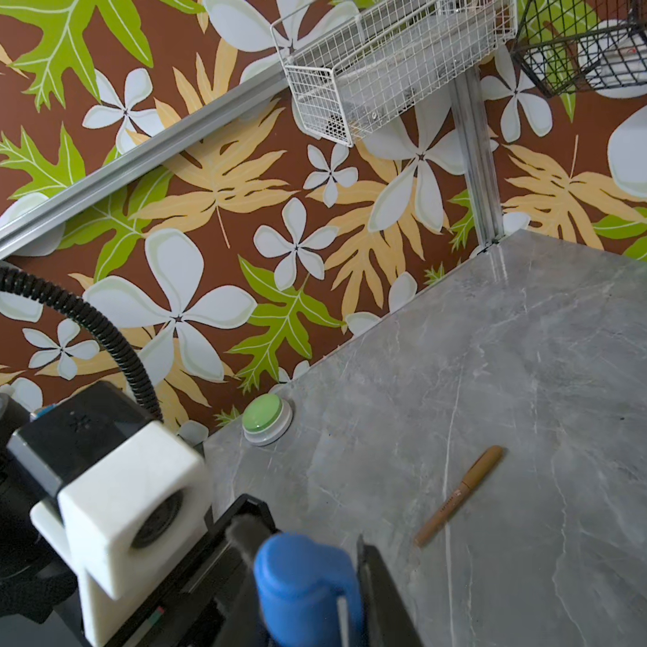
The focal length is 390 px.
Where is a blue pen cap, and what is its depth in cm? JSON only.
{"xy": [304, 571], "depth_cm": 7.3}
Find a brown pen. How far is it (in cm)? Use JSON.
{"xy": [493, 453], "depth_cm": 43.8}
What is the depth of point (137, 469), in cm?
10.2
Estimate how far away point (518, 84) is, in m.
0.590
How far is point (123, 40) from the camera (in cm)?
49.3
